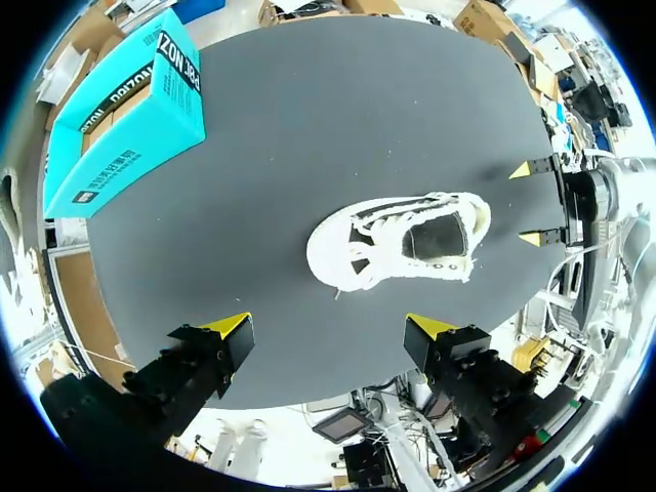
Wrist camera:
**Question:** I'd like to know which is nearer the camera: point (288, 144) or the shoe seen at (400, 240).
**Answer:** Going with the shoe seen at (400, 240).

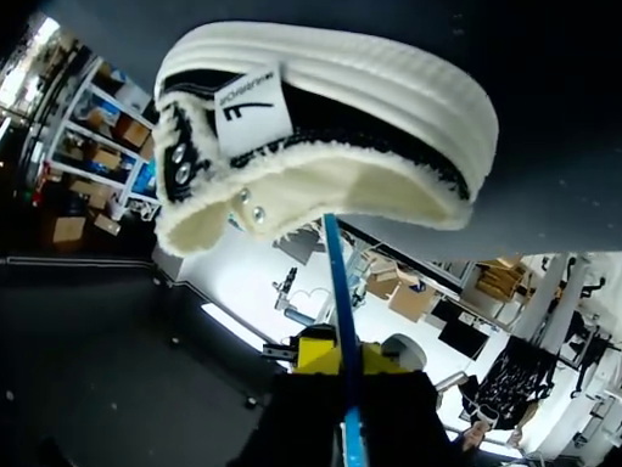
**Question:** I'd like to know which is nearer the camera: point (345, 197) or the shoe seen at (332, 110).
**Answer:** Going with the shoe seen at (332, 110).

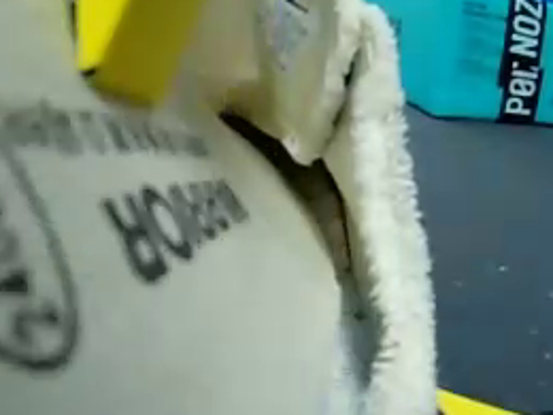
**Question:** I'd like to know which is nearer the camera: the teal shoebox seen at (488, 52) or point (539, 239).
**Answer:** Going with point (539, 239).

